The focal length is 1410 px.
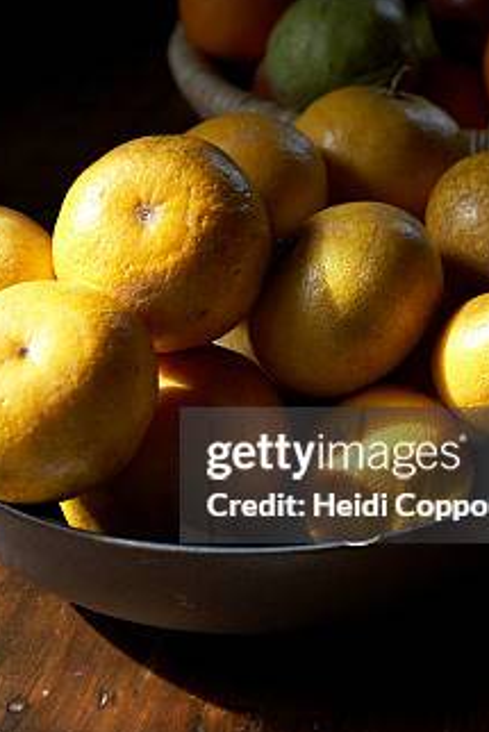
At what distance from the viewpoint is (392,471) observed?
526 mm

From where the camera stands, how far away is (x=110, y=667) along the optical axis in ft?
1.93

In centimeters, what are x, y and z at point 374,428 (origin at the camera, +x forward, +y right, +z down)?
(54, 5, 2)

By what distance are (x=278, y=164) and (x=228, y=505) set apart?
0.53ft

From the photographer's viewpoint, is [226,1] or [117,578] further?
[226,1]

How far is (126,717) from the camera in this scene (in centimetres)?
56

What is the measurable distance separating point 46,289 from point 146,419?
0.20ft

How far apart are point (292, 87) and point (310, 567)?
474 millimetres

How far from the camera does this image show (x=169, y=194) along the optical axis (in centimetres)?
54

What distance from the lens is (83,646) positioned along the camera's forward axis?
599mm

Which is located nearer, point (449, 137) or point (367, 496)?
point (367, 496)

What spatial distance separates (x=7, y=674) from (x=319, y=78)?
0.45m

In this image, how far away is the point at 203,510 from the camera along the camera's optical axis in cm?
53

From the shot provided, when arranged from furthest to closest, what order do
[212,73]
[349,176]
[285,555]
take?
[212,73]
[349,176]
[285,555]

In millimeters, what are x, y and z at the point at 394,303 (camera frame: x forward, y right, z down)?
(546, 58, -24)

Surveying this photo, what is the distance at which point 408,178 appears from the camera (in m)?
0.66

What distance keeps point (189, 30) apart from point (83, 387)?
1.88ft

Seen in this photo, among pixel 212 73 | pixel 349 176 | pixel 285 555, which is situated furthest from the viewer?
pixel 212 73

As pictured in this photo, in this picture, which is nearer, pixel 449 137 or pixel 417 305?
pixel 417 305

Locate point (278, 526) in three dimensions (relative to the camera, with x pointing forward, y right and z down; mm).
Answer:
(535, 13, 60)

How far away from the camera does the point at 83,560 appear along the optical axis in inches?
20.4

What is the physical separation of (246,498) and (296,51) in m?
0.45

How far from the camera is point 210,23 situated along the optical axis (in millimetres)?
990
